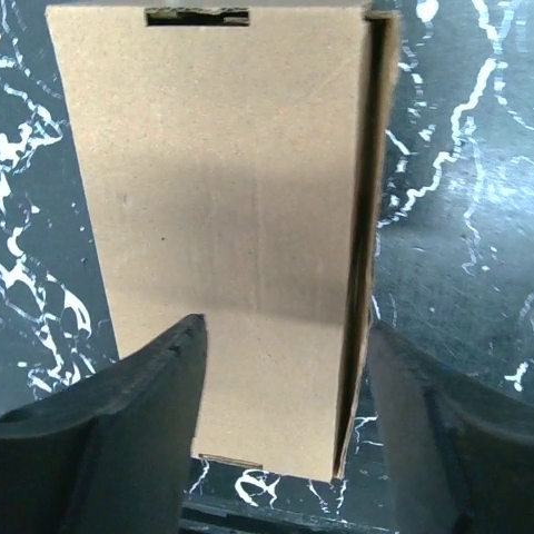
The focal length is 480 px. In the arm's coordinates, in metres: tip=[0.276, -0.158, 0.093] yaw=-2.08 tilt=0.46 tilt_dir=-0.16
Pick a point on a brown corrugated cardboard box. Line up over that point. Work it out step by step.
Brown corrugated cardboard box: at (227, 100)
Where the gripper would land: (293, 305)
Gap right in the picture ≈ -0.018 m
Gap up in the picture ≈ 0.065 m
Picture right, in the arm's axes = (cos(yaw), sin(yaw)) = (cos(-2.08), sin(-2.08)) = (-0.487, -0.873)
Picture up, in the arm's axes = (-sin(yaw), cos(yaw)) = (0.873, -0.487)
Move = gap right × picture right + gap up × picture up = -0.018 × (-0.487, -0.873) + 0.065 × (0.873, -0.487) = (0.066, -0.016) m
Target = tip + move = (0.276, -0.158) + (0.066, -0.016) = (0.342, -0.174) m
Length of the move = √(0.066² + (-0.016)²) = 0.068 m
Already lined up (within 0.02 m)? 0.068 ≥ 0.02, so no
